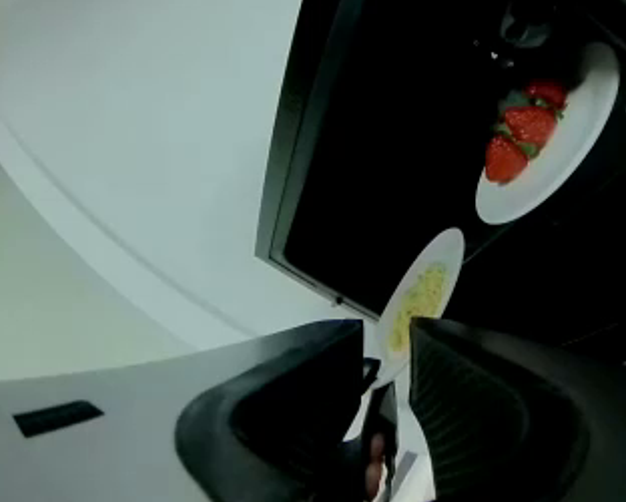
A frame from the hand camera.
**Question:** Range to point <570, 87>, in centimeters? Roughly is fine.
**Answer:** ~13 cm

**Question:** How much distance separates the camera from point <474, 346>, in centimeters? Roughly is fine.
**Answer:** ~8 cm

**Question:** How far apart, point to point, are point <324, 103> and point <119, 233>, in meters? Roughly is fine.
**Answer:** ~0.85 m

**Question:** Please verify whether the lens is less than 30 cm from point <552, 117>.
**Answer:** Yes

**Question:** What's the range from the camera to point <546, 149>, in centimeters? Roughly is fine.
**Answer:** ~15 cm

